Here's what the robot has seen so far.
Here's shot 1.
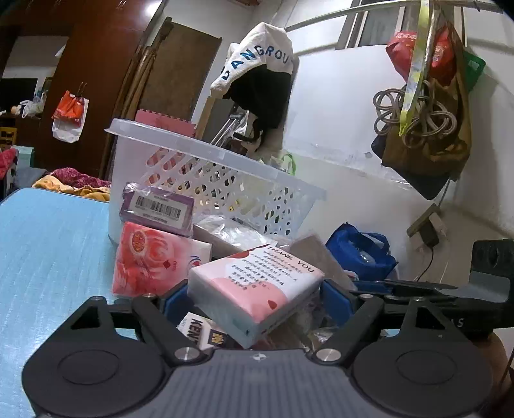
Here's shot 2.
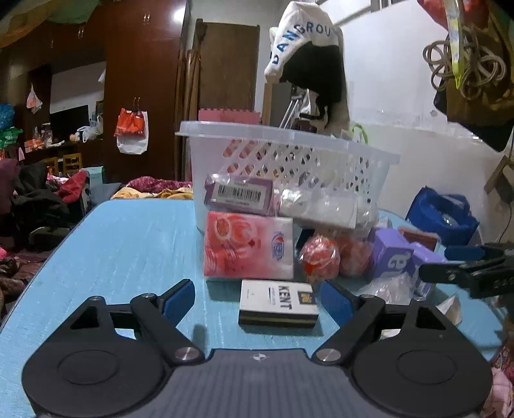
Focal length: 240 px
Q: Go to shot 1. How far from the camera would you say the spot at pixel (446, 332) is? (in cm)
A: 5.5
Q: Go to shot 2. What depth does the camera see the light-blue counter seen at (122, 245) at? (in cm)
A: 23.2
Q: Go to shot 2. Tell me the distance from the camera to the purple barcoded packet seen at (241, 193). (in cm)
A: 20.4
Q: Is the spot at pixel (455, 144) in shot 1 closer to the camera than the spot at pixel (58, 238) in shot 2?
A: Yes.
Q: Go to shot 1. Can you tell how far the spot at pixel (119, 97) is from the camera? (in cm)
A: 173.2
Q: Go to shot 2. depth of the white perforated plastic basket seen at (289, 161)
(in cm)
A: 24.2
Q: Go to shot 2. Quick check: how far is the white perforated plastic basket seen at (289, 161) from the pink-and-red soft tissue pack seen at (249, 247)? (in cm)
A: 10.8
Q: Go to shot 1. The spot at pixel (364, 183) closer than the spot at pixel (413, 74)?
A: No.
